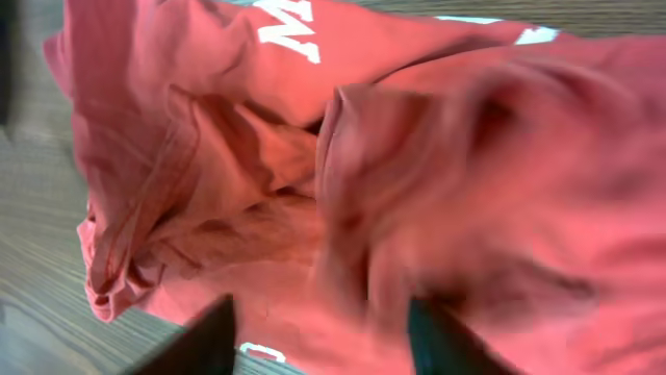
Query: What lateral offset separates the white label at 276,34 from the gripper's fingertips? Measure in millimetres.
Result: Best guess: 29 millimetres to the left.
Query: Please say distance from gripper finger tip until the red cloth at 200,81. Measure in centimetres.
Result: Roughly 17.0 centimetres.
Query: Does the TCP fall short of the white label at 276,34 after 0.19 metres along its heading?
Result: No
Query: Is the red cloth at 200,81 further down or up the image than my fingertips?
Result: In the image, the red cloth at 200,81 appears further up.
